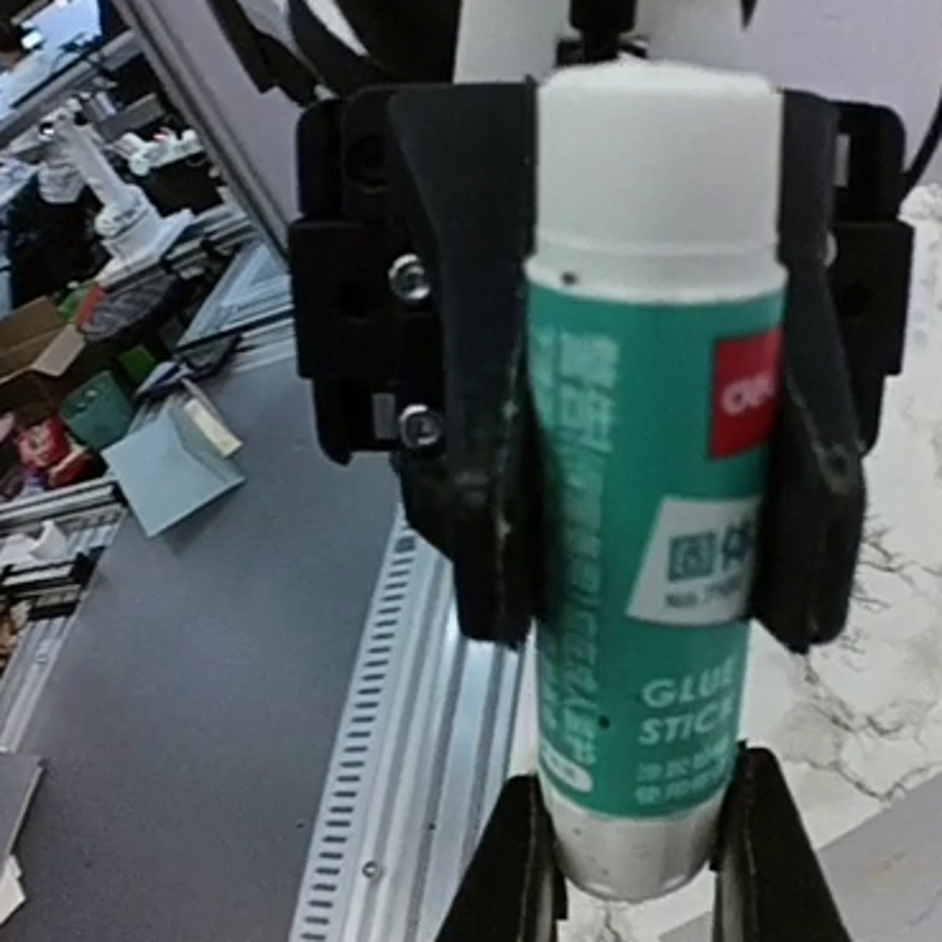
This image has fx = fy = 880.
- Gripper-view vertical move to the green-and-white glue stick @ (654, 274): Up
